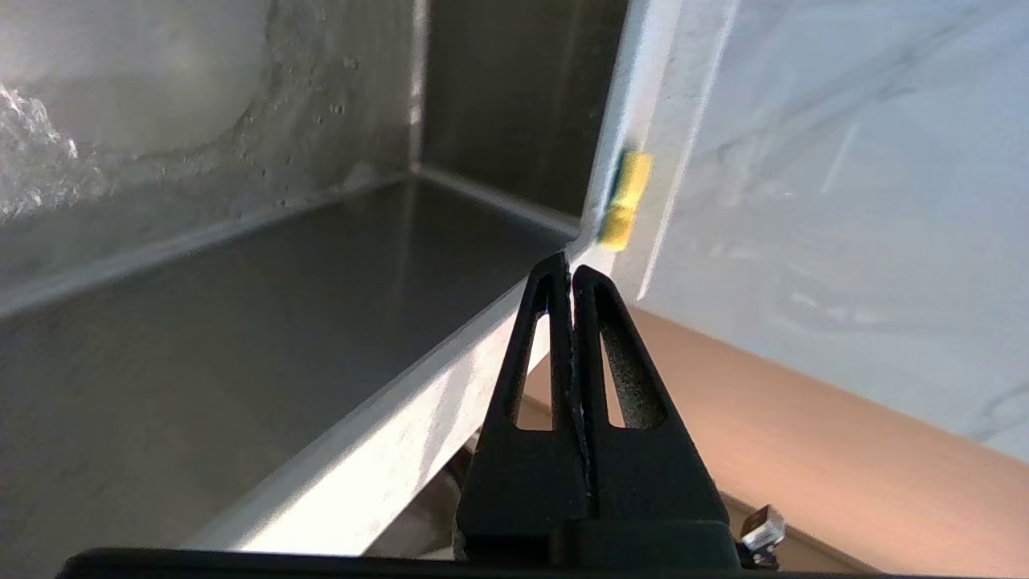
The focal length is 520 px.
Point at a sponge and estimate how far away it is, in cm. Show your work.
Pixel: (623, 202)
Edge pixels: (610, 249), (640, 151)
Size in pixels = sqrt((640 - 610)^2 + (249 - 151)^2) = 102 px
Actual size ≈ 10.3 cm
Distance = focal length * actual size / size in pixels = 520 * 10.3 / 102 = 52.5 cm
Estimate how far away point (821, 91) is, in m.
0.50
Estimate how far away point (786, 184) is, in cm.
54.4
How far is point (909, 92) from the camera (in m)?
0.47
